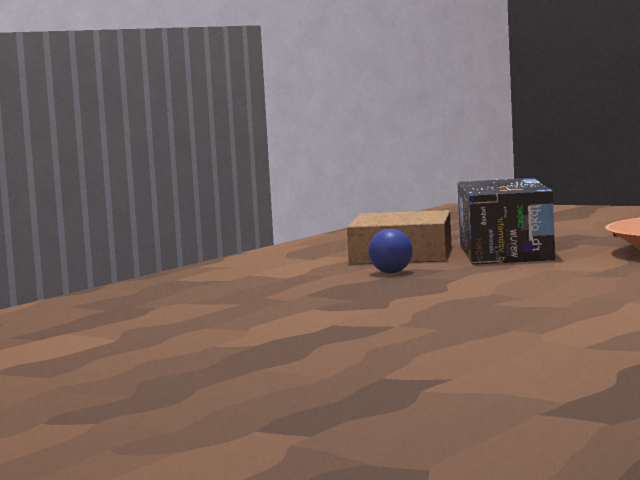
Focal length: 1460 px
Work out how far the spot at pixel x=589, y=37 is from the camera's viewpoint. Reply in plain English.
Seen from the camera, the spot at pixel x=589, y=37 lies at a depth of 1.95 m.
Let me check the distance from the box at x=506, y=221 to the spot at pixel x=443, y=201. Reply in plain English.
Measured point to point, the box at x=506, y=221 and the spot at pixel x=443, y=201 are 3.20 m apart.
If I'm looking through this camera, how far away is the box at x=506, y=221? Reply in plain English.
The distance between the lens and the box at x=506, y=221 is 1.33 m.
